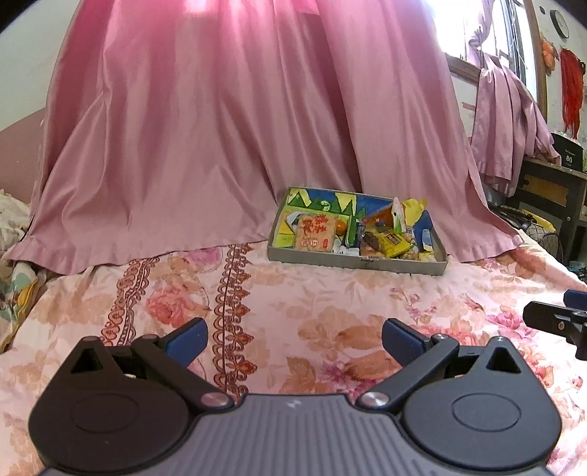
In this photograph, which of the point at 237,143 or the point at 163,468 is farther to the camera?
the point at 237,143

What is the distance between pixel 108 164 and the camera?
45.7 cm

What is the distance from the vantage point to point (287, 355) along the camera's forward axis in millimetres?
292

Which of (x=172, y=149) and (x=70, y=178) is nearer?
(x=70, y=178)

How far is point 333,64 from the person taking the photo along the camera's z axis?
570 millimetres

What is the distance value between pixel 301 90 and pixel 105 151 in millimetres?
465

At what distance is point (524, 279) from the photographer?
41.5 centimetres

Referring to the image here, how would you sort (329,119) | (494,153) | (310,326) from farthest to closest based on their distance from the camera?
(494,153) → (329,119) → (310,326)

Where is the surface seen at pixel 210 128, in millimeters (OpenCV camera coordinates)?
(-198, -266, 600)

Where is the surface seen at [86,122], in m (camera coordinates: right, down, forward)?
(-0.473, -0.276, 0.450)

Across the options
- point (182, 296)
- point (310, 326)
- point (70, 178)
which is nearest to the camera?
point (310, 326)

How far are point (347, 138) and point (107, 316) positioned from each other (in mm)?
634

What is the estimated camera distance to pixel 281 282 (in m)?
0.44

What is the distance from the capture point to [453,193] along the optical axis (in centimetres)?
62.4

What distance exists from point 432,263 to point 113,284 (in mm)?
561

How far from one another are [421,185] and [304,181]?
30.5cm

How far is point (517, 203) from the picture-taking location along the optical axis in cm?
80.0

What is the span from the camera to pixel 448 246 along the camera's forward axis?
1.850 ft

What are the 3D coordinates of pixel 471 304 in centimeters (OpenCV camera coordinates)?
(29.8, 10.8, 37.6)

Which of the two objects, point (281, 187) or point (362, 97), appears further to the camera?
point (281, 187)

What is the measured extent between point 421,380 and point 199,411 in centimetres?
6.0

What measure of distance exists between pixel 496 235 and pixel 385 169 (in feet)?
1.05

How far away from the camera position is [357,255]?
47.8 cm
